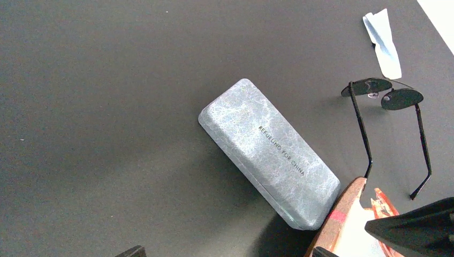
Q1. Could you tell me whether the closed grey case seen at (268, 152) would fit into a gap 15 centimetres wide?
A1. yes

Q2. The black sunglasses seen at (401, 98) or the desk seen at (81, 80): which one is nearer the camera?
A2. the desk

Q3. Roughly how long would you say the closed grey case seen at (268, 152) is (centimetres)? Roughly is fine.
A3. ~16 centimetres

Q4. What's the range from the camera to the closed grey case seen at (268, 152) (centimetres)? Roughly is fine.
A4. ~22 centimetres

